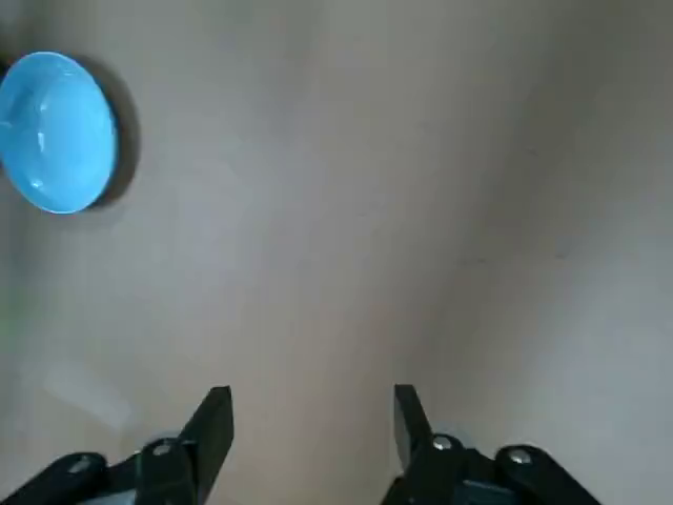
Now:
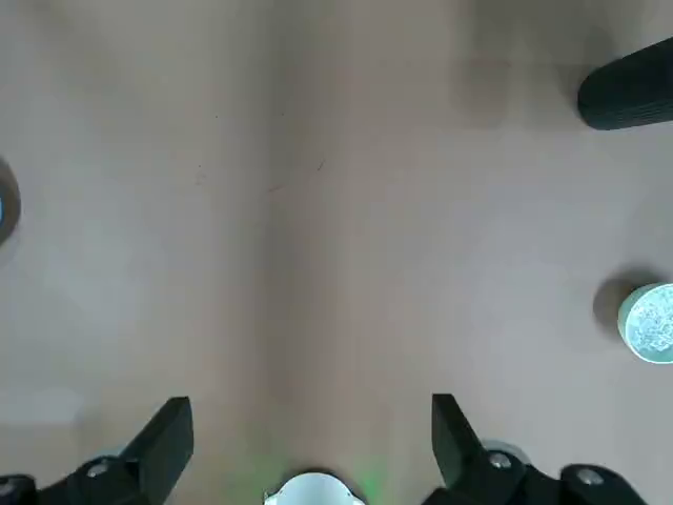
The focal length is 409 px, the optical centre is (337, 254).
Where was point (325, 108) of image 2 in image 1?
[593, 158]
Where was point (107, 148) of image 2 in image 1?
[243, 124]
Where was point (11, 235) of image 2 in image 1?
[104, 198]
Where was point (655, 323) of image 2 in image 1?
out of view
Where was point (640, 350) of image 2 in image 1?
out of view
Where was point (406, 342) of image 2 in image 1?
out of view
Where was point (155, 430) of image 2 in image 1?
on the gripper
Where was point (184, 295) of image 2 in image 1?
[279, 347]
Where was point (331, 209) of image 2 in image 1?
[536, 316]
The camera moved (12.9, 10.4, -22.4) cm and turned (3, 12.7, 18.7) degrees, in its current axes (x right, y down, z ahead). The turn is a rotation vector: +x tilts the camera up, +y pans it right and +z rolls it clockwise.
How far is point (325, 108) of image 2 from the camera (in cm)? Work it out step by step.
Same point in image 1: (593, 158)
Lens distortion: small
With the camera's turn undone = (593, 158) rotated by (-3, -12.7, -18.7) degrees = (445, 133)
Disparity in x = 445 - 325 = 120 px
Pixels from centre = 445 - 337 = 108 px
Depth = (focal length · move right - pixels from centre · move ahead) / disparity = (409 · 12.9 - 108 · (-22.4)) / 120 = (5276.1 - (-2419.2)) / 120 = 7695.3 / 120 = 64.1 cm
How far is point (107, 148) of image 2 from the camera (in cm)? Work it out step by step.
Same point in image 1: (243, 124)
Lens distortion: small
With the camera's turn undone = (243, 124) rotated by (-3, -12.7, -18.7) degrees = (107, 191)
Disparity in y = 191 - 148 = 43 px
Pixels from centre = 191 - 254 = -63 px
Depth = (focal length · move down - pixels from centre · move ahead) / disparity = (409 · 10.4 - (-63) · (-22.4)) / 43 = (4253.6 - 1411.2) / 43 = 2842.4 / 43 = 66.1 cm
